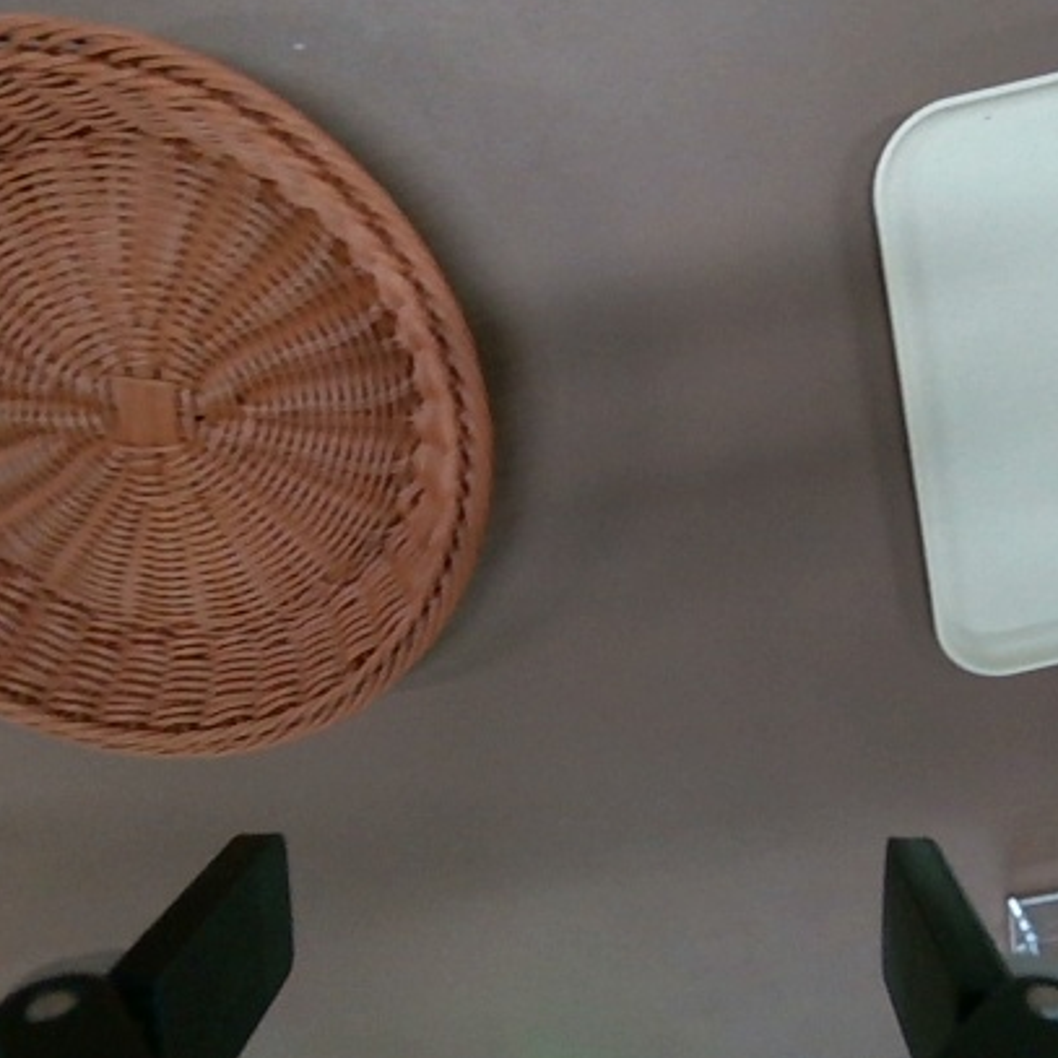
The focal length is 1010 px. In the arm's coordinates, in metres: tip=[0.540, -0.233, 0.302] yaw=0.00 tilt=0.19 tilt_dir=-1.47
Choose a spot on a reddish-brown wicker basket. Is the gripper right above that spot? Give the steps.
Reddish-brown wicker basket: pixel (144, 388)
Going straight down, the gripper lands at: (622, 408)
Gap right in the picture ≈ -0.198 m
Gap up in the picture ≈ 0.017 m
Picture right, in the arm's axes = (cos(yaw), sin(yaw)) = (cos(0.00), sin(0.00)) = (1.000, 0.000)
Picture up, in the arm's axes = (-sin(yaw), cos(yaw)) = (0.000, 1.000)
Move = gap right × picture right + gap up × picture up = -0.198 × (1.000, 0.000) + 0.017 × (0.000, 1.000) = (-0.198, 0.017) m
Goal = tip + move = (0.540, -0.233) + (-0.198, 0.017) = (0.342, -0.216) m
Length of the move = √((-0.198)² + 0.017²) = 0.199 m
Lined up (within 0.02 m)? 0.199 ≥ 0.02, so no
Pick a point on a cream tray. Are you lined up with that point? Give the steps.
Cream tray: pixel (1051, 360)
Going straight down, the gripper lands at: (622, 408)
Gap right in the picture ≈ 0.188 m
Gap up in the picture ≈ 0.018 m
Picture right, in the arm's axes = (cos(yaw), sin(yaw)) = (cos(0.00), sin(0.00)) = (1.000, 0.000)
Picture up, in the arm's axes = (-sin(yaw), cos(yaw)) = (0.000, 1.000)
Move = gap right × picture right + gap up × picture up = 0.188 × (1.000, 0.000) + 0.018 × (0.000, 1.000) = (0.188, 0.018) m
Goal = tip + move = (0.540, -0.233) + (0.188, 0.018) = (0.728, -0.215) m
Length of the move = √(0.188² + 0.018²) = 0.189 m
Lined up (within 0.02 m)? 0.189 ≥ 0.02, so no
